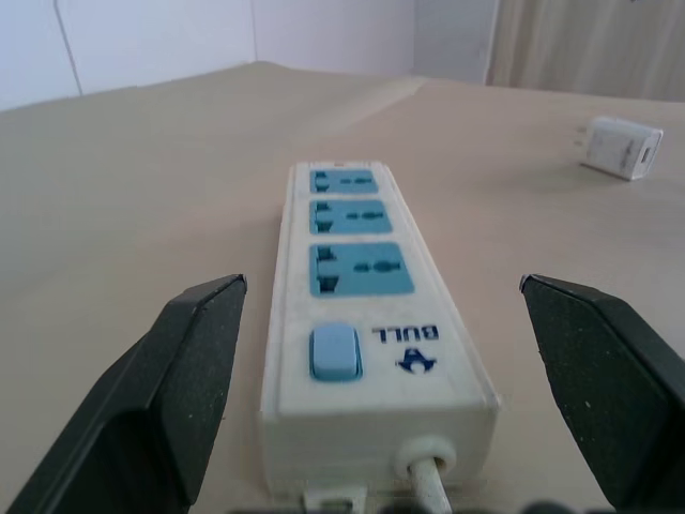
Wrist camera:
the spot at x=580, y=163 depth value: 0.362 metres
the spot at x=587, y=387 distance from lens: 0.075 metres
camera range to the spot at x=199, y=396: 0.072 metres
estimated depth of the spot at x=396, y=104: 0.574 metres
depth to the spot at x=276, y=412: 0.098 metres
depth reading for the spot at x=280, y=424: 0.099 metres
